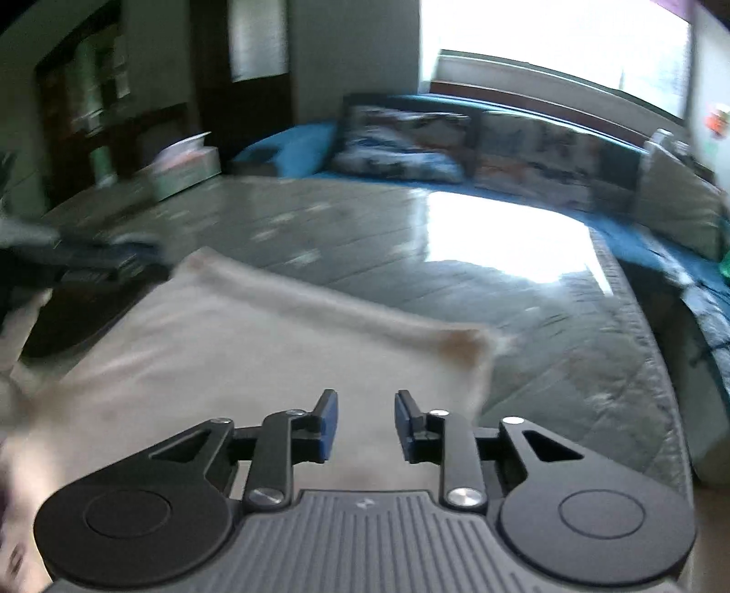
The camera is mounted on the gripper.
**Question:** Could you estimate how far the point at (502, 298) is from the camera, in metres?
**Answer:** 0.3 m

**Question:** Farther one, the point at (134, 429) or the point at (361, 164)?
**Answer:** the point at (361, 164)

**Question:** How far back from the lens is the point at (144, 130), in metres?
**Answer:** 2.0 m

**Question:** Given the point at (213, 265) and the point at (226, 122), return the one farther from the camera.
**Answer:** the point at (226, 122)

**Question:** So how far away from us is the point at (424, 97) in this picture, in metres?
**Answer:** 1.5 m

**Question:** Please estimate how far the point at (144, 130) lies from the point at (226, 122). In metres, please.
**Answer:** 0.7 m

